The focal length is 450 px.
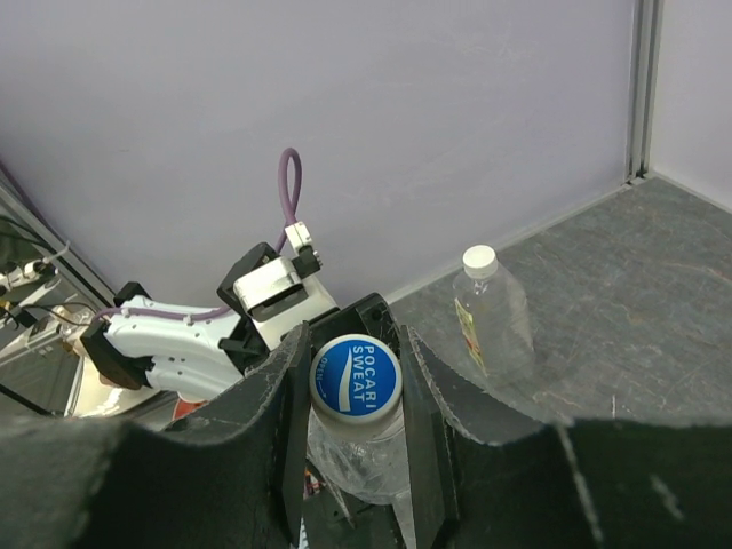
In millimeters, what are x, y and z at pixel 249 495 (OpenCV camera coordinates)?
(-14, 27, 54)

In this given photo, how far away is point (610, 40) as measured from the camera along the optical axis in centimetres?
75.8

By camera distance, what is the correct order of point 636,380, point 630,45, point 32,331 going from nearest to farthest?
point 636,380, point 630,45, point 32,331

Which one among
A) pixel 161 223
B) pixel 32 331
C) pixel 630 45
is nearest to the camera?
pixel 161 223

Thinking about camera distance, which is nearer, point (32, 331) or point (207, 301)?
point (207, 301)

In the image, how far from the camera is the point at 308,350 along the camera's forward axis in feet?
0.393

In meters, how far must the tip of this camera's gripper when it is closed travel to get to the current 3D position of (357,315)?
0.172

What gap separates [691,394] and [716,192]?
418 millimetres

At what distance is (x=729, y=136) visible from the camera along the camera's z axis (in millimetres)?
717

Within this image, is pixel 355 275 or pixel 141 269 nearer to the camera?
pixel 141 269

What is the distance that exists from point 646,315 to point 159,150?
0.765 m

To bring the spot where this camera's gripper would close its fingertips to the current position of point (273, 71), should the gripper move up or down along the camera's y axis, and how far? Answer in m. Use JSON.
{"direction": "up", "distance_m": 0.314}

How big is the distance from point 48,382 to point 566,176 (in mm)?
2656

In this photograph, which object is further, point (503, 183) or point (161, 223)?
point (503, 183)

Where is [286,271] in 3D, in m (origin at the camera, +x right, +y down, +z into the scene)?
(-0.052, -0.003, 0.298)

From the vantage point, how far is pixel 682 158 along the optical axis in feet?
2.691

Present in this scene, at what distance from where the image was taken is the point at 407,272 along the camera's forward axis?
3.042 ft

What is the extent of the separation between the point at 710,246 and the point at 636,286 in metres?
0.141

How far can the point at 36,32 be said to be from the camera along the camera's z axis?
21.17 inches

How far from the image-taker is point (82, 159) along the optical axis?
63.2 cm

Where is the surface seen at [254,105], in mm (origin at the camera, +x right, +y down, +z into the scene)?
(-162, -251, 658)

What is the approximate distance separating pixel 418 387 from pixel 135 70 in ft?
2.148

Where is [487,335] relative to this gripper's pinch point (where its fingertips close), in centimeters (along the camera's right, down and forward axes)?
(16.4, 5.8, 43.6)

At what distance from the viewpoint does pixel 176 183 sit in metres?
0.690

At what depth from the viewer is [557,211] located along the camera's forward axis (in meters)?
0.947

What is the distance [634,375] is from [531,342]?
0.142 m

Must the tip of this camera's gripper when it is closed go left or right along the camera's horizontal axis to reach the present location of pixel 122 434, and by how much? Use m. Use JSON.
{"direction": "left", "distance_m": 0.017}
